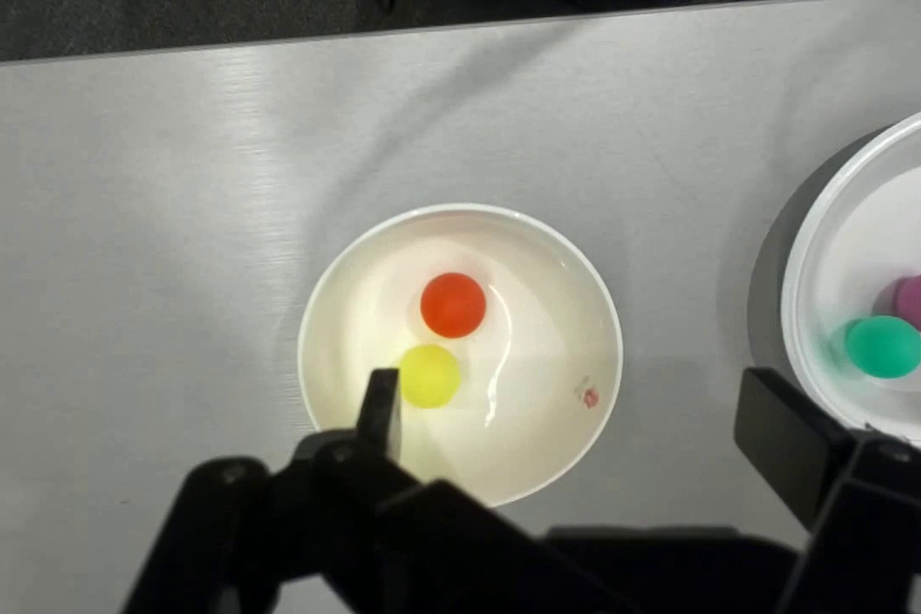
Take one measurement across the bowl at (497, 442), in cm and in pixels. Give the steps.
Actual span ≈ 17.4 cm
Edge pixels: (324, 273), (609, 414)
Span in the image = √((609 - 324)² + (414 - 273)²) = 318 px
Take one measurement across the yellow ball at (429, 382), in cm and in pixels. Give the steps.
Actual span ≈ 3.9 cm
Edge pixels: (427, 345), (431, 407)
Span in the image = √((431 - 427)² + (407 - 345)²) = 62 px
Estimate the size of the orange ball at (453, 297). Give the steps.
Actual span ≈ 3.9 cm
Edge pixels: (453, 273), (453, 338)
Span in the image = 338 - 273 = 65 px
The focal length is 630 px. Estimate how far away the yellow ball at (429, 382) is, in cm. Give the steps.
Distance from the camera = focal length · actual span / span in the image = 630 · 3.9 / 62 = 39.6 cm
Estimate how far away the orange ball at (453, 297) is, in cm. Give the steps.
Distance from the camera = focal length · actual span / span in the image = 630 · 3.9 / 65 = 37.8 cm
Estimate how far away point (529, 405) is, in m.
0.404
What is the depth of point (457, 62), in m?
0.375
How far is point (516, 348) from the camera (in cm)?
40.5
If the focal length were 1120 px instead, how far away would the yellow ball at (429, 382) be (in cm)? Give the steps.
Distance from the camera = focal length · actual span / span in the image = 1120 · 3.9 / 62 = 70.5 cm
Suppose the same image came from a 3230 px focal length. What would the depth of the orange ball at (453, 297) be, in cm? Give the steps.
Distance from the camera = focal length · actual span / span in the image = 3230 · 3.9 / 65 = 193.8 cm
